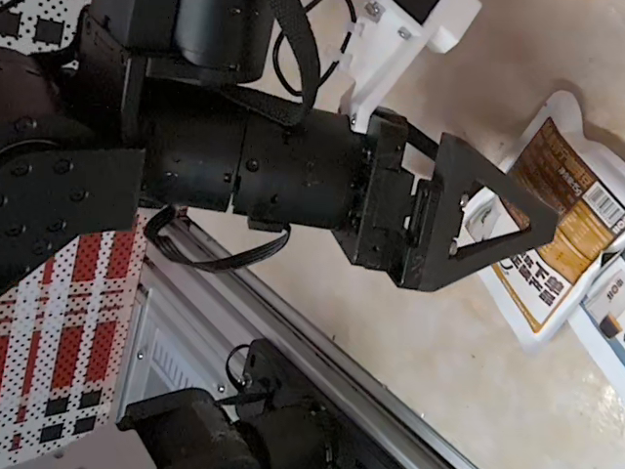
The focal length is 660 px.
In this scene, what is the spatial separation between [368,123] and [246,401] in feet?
0.961

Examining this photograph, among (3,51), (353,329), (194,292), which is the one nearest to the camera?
(3,51)

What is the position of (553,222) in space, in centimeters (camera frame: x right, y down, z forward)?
(12.8, -0.6, 33.0)

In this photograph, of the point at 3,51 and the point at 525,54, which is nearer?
the point at 3,51

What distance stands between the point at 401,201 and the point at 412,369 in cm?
18.8

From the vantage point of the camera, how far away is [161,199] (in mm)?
317

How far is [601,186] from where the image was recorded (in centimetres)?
34.7

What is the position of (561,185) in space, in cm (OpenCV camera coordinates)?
(14.7, -2.7, 36.3)

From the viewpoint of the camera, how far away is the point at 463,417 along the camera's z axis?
0.433m

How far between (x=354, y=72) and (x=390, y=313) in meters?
0.206

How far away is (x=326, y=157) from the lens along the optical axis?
0.317m

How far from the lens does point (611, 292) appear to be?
0.350 m

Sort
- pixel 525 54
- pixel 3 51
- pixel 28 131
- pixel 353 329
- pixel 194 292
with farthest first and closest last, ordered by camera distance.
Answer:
pixel 194 292 → pixel 353 329 → pixel 525 54 → pixel 3 51 → pixel 28 131

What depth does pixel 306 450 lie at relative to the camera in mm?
497

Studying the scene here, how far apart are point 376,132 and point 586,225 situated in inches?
5.38

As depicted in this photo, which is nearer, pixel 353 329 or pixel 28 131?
pixel 28 131

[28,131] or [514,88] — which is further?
[514,88]

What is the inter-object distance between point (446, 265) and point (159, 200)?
0.135 meters

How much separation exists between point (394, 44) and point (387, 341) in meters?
0.233

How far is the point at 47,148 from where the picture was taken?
26.3 centimetres

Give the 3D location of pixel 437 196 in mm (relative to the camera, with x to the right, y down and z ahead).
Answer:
(59, -17, 295)

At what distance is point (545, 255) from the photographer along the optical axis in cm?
37.3

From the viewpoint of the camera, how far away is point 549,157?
37.0 centimetres
